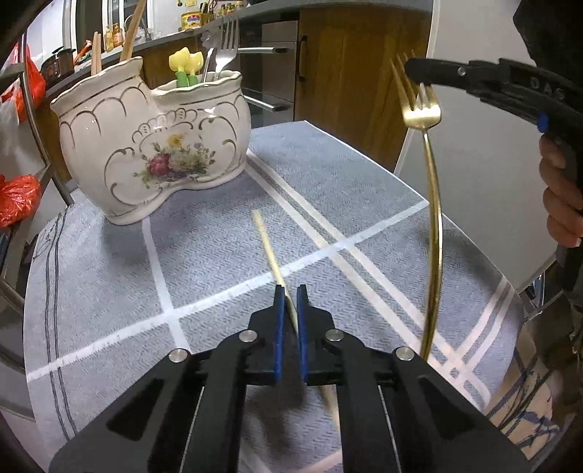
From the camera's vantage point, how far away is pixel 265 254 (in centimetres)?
15.0

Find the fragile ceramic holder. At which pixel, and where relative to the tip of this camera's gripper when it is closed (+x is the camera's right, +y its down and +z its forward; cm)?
[153, 153], offset (-10.2, -9.9, 0.7)

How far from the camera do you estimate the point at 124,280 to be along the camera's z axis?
0.421 feet

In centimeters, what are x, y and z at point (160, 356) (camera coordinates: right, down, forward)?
(-7.3, 6.7, 10.0)

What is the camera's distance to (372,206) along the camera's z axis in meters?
0.18

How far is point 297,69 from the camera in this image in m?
0.52

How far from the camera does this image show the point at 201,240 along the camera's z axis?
0.510 ft

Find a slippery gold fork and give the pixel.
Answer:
[432,175]

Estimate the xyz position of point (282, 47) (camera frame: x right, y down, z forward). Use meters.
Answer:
(-0.018, -0.586, 0.499)

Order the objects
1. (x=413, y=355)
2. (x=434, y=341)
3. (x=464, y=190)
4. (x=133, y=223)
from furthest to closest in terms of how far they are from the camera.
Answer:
(x=464, y=190)
(x=133, y=223)
(x=434, y=341)
(x=413, y=355)

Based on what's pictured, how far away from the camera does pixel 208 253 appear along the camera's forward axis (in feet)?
0.49

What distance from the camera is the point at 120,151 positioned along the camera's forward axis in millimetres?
114

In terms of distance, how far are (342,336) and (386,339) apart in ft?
0.19

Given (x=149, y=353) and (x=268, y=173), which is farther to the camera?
(x=268, y=173)

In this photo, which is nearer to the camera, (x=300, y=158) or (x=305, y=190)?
(x=305, y=190)

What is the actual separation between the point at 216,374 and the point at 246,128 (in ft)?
0.61

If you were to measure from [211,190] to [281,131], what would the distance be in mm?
141

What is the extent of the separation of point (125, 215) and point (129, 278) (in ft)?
0.20

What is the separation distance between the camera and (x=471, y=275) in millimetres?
139
